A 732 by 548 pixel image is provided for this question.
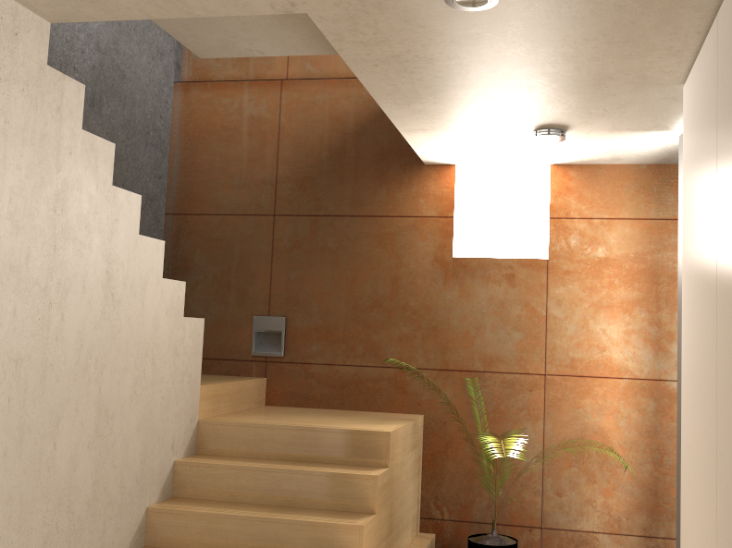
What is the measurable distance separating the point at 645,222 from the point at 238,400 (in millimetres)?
2691

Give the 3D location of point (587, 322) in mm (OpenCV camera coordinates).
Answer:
(1352, 294, 4967)

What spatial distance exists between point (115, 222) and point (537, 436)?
2.82m

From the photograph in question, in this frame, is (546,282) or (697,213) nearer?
(697,213)

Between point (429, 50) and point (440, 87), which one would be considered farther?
point (440, 87)

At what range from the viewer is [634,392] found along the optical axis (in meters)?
4.87

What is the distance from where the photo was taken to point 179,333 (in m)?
4.21

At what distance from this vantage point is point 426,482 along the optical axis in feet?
16.8

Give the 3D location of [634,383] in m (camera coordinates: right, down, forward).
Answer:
(1.61, 0.66, 4.87)

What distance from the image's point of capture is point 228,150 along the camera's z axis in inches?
221

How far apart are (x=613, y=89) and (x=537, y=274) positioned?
1734 mm

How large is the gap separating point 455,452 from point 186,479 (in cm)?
173

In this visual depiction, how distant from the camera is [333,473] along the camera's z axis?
399cm

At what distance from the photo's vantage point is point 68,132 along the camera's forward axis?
323cm

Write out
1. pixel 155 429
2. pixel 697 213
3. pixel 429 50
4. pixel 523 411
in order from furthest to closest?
pixel 523 411
pixel 155 429
pixel 429 50
pixel 697 213

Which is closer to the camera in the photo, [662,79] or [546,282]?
[662,79]

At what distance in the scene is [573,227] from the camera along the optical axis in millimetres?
5033

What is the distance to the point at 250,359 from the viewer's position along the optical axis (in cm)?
546

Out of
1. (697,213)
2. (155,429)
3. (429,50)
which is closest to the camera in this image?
(697,213)

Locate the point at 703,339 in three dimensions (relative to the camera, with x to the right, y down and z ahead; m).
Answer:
(1.17, 0.23, 2.79)

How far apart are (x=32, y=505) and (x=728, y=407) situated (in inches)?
96.2

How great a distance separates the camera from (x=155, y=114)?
18.1 ft

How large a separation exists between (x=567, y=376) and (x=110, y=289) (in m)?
2.77
